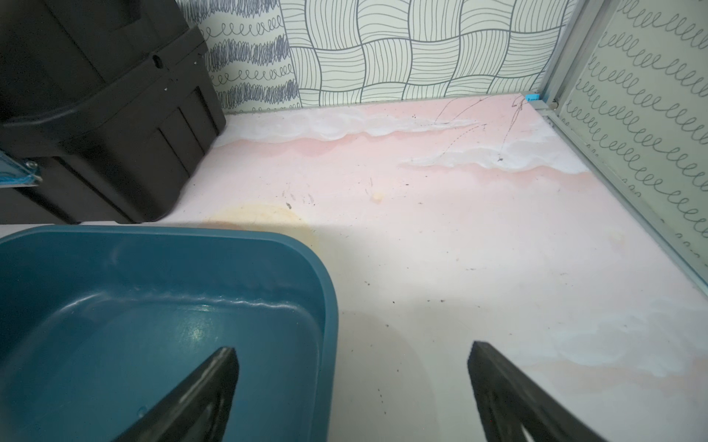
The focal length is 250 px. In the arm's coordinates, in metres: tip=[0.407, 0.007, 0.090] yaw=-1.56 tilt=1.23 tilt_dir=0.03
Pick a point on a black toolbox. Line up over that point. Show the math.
Black toolbox: pixel (111, 114)
Going straight down, the gripper lands at: (359, 398)
Error right in the picture ≈ -0.177 m
Error up in the picture ≈ 0.148 m
Picture right, in the arm's axes = (cos(yaw), sin(yaw)) = (cos(-1.56), sin(-1.56)) = (0.011, -1.000)
Picture up, in the arm's axes = (-sin(yaw), cos(yaw)) = (1.000, 0.011)
Move = error right · picture right + error up · picture up = -0.177 · (0.011, -1.000) + 0.148 · (1.000, 0.011) = (0.146, 0.179) m
Goal = tip + move = (0.407, 0.007) + (0.146, 0.179) = (0.553, 0.186) m
Length of the move = √(0.146² + 0.179²) = 0.231 m
Lined up before the move (within 0.02 m)? 0.231 ≥ 0.02, so no
